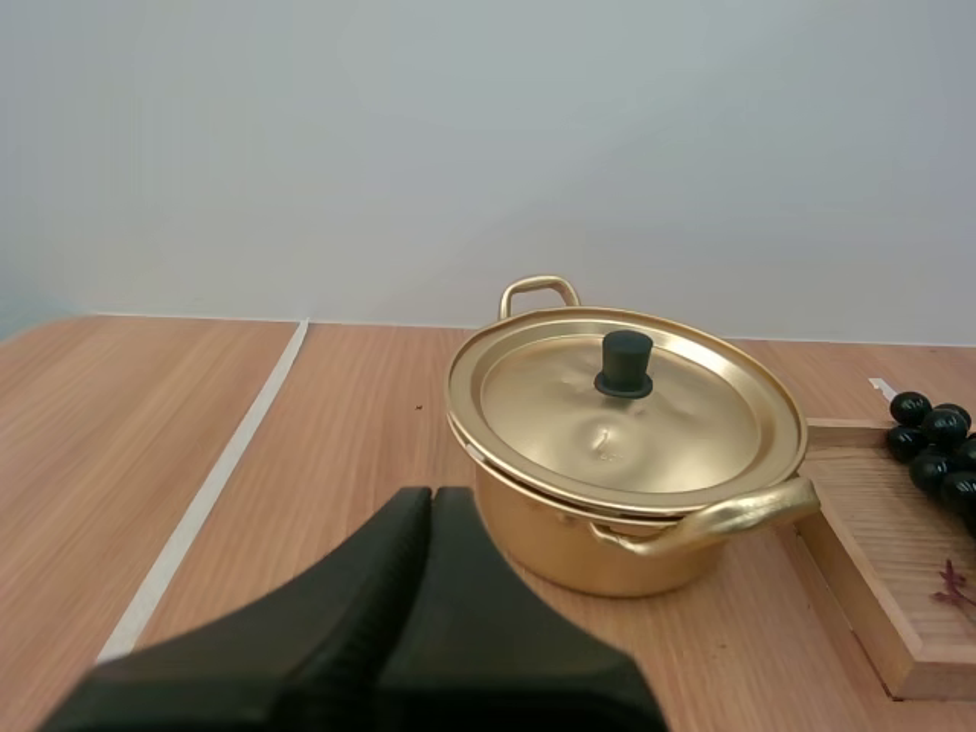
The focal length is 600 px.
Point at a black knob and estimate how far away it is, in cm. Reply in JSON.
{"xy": [626, 380], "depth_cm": 27.5}
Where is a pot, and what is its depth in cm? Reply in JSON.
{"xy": [632, 443], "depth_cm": 25.5}
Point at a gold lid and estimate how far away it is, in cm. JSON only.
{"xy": [717, 433], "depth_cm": 26.4}
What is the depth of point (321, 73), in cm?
40.0
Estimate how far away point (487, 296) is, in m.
0.484
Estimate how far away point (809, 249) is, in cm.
46.2
